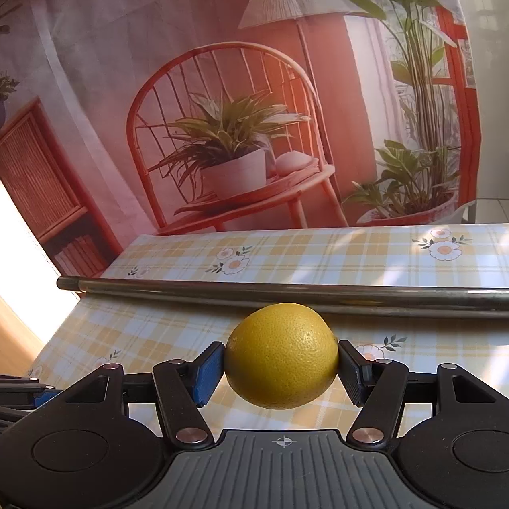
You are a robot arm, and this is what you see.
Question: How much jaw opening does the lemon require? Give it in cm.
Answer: 5 cm

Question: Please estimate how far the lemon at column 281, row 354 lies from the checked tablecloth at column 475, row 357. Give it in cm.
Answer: 18 cm

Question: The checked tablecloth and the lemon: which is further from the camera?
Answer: The checked tablecloth

